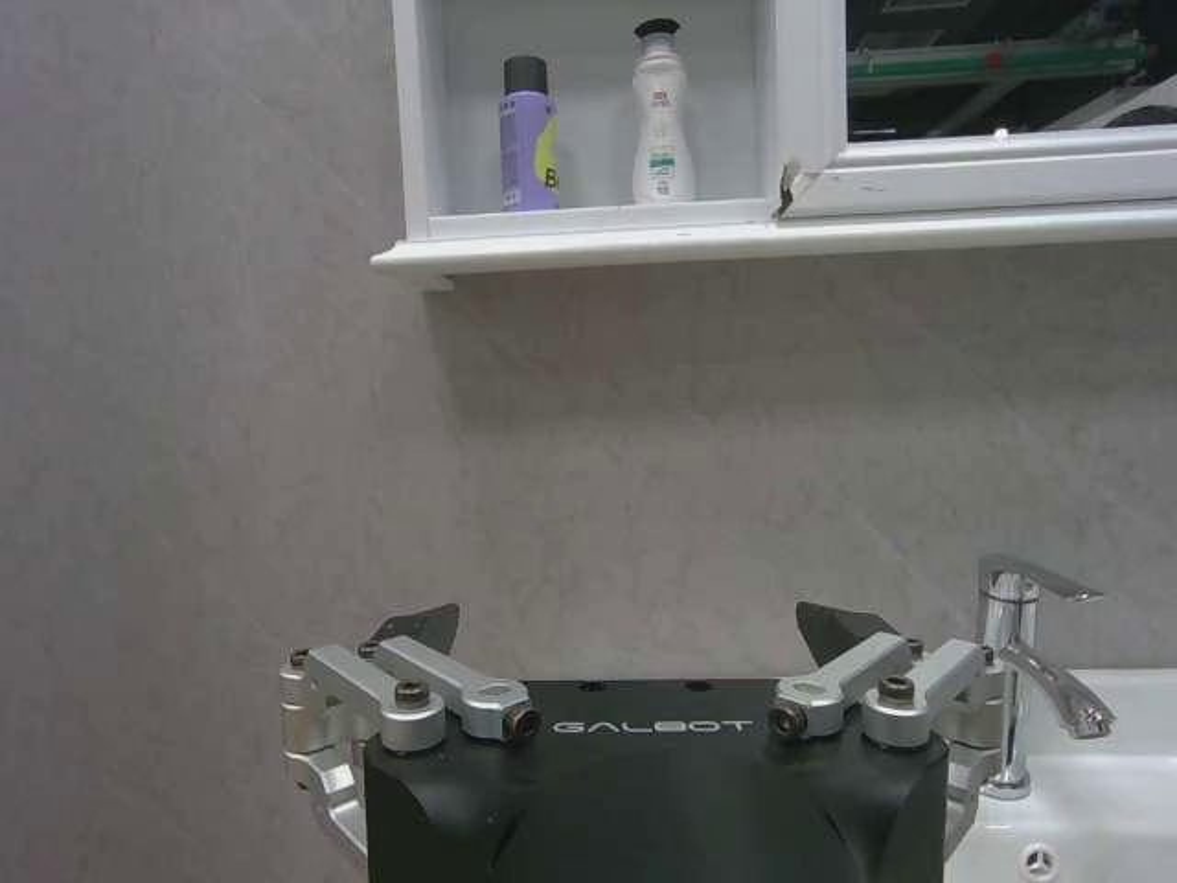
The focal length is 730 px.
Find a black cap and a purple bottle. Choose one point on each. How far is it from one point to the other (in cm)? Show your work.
Black cap: at (525, 72), depth ≈ 55.4 cm
Purple bottle: at (525, 111), depth ≈ 55.3 cm
Difference across the image ≈ 3.1 cm
Depth difference = 55.4 − 55.3 = 0.1 cm
Straight-line distance = √(difference across the image² + depth difference²) = √(3.1² + 0.1²) = 3.1 cm
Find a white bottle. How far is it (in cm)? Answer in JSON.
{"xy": [664, 170], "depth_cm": 56.2}
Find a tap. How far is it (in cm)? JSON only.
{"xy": [1012, 584], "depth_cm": 54.3}
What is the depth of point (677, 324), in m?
0.632
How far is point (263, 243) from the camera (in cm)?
66.0
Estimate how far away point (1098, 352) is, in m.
0.613
